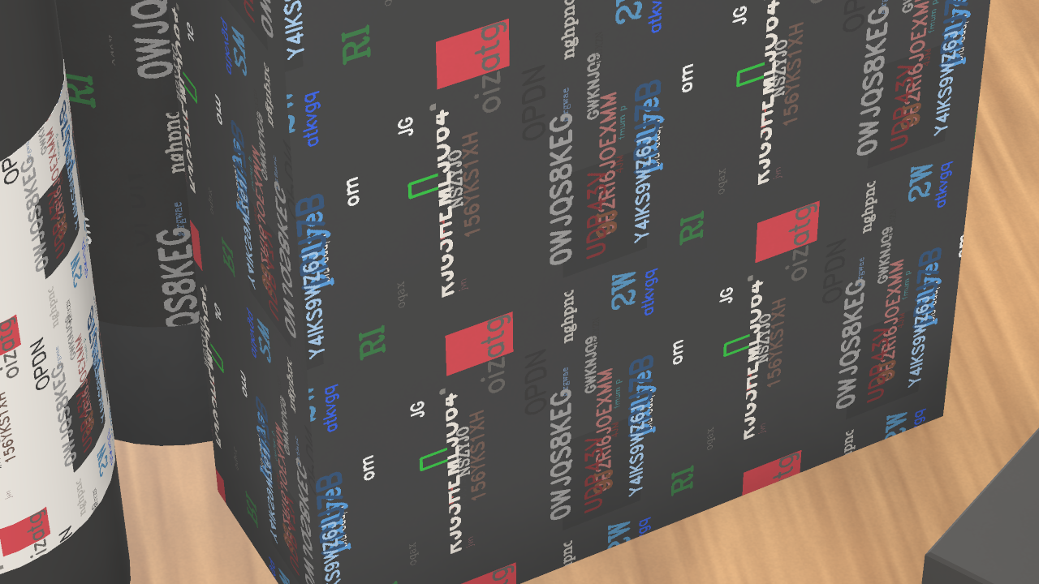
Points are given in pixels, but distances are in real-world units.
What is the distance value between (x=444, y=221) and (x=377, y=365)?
1.49 inches

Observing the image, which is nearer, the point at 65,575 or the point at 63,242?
the point at 63,242

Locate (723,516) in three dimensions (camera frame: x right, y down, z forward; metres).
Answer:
(0.050, 0.055, 0.749)

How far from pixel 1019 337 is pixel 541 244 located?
0.182m

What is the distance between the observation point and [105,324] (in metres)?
0.745

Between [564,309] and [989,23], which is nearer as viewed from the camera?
[564,309]

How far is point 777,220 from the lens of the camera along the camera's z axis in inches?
27.50

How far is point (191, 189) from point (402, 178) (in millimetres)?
74

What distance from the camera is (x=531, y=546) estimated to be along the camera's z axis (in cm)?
72.6

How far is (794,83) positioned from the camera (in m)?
0.674

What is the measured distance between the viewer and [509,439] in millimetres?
699

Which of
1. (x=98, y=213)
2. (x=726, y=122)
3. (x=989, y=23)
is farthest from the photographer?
(x=989, y=23)

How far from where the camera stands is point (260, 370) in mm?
686

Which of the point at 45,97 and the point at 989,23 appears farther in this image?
the point at 989,23

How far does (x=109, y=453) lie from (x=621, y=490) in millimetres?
122

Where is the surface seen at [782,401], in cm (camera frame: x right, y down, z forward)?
(6.3, 2.6, 73.9)

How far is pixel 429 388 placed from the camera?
2.217 ft

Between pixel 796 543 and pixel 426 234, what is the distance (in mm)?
148

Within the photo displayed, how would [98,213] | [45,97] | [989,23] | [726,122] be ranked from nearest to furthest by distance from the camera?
[45,97] → [726,122] → [98,213] → [989,23]

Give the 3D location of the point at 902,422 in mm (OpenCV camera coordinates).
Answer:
(95, 33, 768)

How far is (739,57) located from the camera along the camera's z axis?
26.02 inches

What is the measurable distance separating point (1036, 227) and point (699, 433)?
148mm

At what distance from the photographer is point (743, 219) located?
69.3 centimetres
